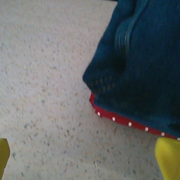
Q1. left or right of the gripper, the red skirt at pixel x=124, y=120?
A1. Easy: right.

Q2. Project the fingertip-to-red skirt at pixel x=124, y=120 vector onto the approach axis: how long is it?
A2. Close to 52 mm.

